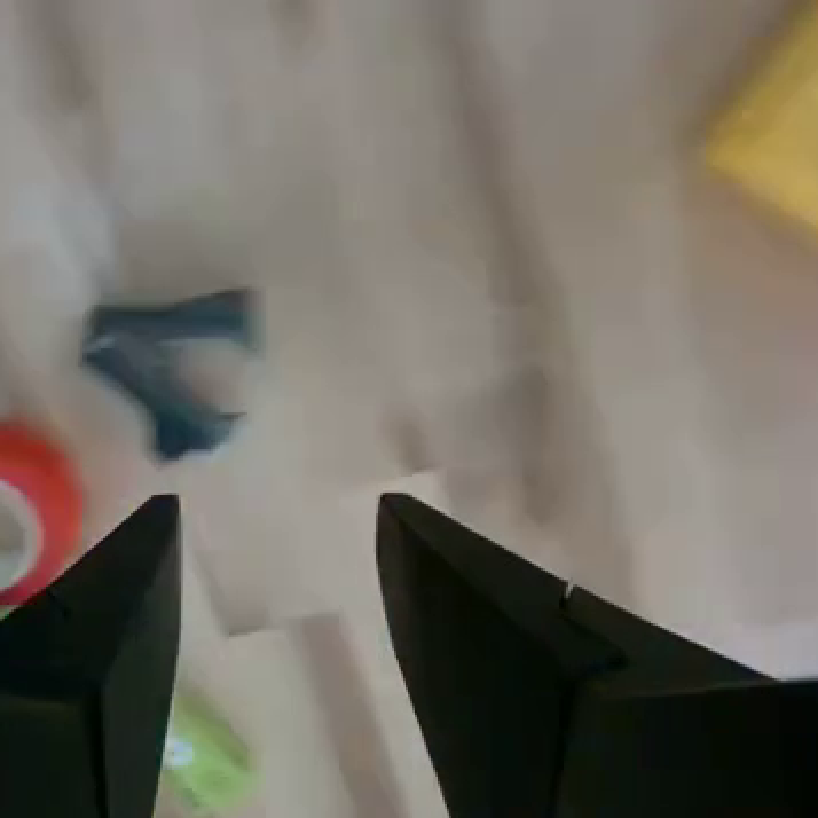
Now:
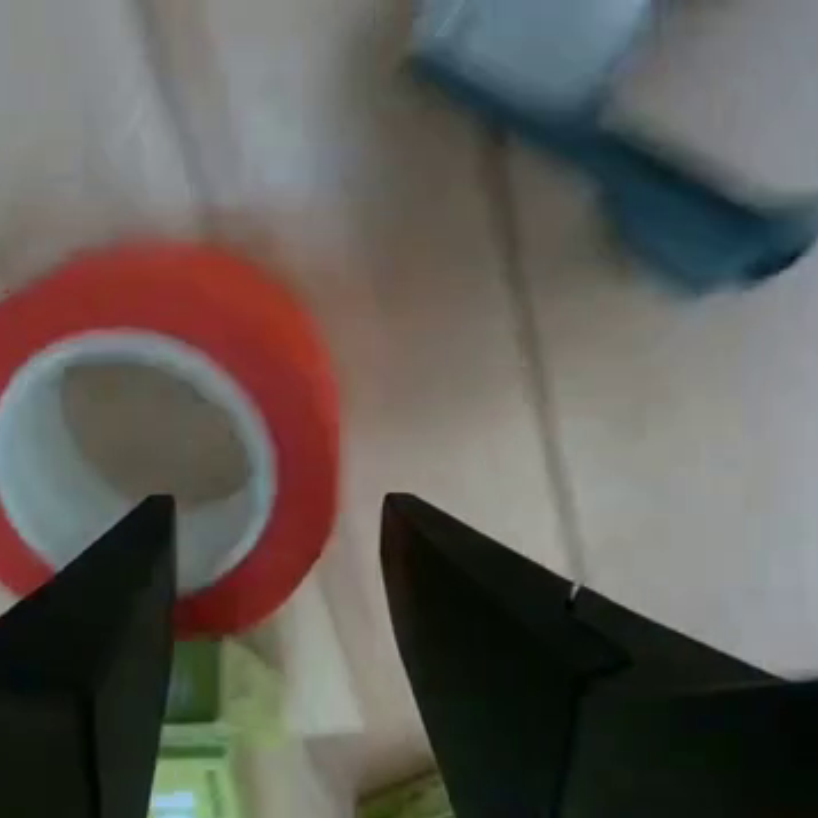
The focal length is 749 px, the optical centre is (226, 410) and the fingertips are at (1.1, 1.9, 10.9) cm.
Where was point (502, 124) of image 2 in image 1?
[120, 381]
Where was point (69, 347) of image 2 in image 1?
out of view
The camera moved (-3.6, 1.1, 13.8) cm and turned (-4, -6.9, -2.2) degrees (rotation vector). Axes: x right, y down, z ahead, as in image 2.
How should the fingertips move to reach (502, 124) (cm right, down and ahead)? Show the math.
Same point in image 1: (120, 381)
Lens distortion: small
With the camera's turn undone = (120, 381) rotated by (4, 6.9, 2.2) degrees = (213, 327)
Disparity in x = 213 − 502 = -289 px
Pixels from centre = 213 − 226 = -13 px
Depth = (focal length × move right − pixels from centre × move ahead) / disparity = (749 × (-3.6) − (-13) × 13.8) / (-289) = (-2696.4 − (-179.4)) / (-289) = -2517 / (-289) = 8.7 cm
Right of the camera = (x − centre x) × depth / focal length = (502 − 226) × 8.7 / 749 = 3.2 cm
Down from the camera = (y − centre y) × depth / focal length = (124 − 410) × 8.7 / 749 = -3.3 cm
From the fingertips = (right, down, depth) − fingertips = (3.2, -3.3, 8.7) − (1.1, 1.9, 10.9) = (2.1, -5.2, -2.2) cm
Between the fingers? no
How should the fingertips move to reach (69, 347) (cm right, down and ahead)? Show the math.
Same point in image 1: out of view, so can't triangulate
Depth by eye ≈ 10.9 cm
Right of the camera = (x − centre x) × depth / focal length = (69 − 226) × 10.9 / 749 = -2.3 cm
Down from the camera = (y − centre y) × depth / focal length = (347 − 410) × 10.9 / 749 = -0.9 cm
From the fingertips = (right, down, depth) − fingertips = (-2.3, -0.9, 10.9) − (1.1, 1.9, 10.9) = (-3.4, -2.8, 0.0) cm
Between the fingers? no
